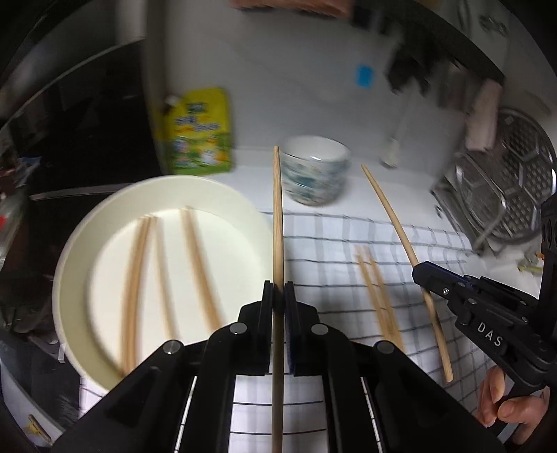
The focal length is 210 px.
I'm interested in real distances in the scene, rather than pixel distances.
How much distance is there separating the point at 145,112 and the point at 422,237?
0.533 meters

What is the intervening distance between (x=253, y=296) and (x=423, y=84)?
44.0cm

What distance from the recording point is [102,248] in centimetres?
24.6

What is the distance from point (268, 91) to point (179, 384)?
414 millimetres

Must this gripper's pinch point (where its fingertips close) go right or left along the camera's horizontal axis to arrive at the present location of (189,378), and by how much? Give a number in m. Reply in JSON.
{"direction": "left", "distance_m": 0.033}

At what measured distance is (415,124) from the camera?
1.164ft

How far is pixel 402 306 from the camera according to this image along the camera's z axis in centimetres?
27.3

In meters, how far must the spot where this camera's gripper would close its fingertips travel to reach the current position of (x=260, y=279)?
0.129

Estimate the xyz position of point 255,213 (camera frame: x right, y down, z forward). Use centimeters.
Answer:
(-2.7, -2.3, 24.9)

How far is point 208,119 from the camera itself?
0.347 meters

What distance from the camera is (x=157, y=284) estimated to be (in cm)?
23.2

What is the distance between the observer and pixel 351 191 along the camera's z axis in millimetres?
427

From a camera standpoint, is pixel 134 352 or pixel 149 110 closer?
pixel 134 352

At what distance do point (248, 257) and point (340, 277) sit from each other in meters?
0.136

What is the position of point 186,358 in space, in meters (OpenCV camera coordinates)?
(-0.034, 0.046, 0.064)

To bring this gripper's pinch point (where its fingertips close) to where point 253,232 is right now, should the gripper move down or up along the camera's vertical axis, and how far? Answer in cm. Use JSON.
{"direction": "up", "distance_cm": 3.6}

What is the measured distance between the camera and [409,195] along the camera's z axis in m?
0.456

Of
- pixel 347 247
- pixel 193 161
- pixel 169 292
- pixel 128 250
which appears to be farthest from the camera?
pixel 193 161

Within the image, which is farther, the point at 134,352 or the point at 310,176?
the point at 310,176

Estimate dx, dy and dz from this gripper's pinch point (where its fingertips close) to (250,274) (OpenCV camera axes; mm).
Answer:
(-34, 15, 129)

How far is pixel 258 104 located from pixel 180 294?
345 mm

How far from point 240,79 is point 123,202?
28.7cm

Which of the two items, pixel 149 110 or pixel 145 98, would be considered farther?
pixel 149 110

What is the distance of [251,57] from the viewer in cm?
27.3

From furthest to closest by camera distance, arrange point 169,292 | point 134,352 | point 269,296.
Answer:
point 169,292
point 134,352
point 269,296

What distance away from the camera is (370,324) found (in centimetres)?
25.4

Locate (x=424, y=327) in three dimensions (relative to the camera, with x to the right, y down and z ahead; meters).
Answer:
(0.227, 0.145, 0.251)
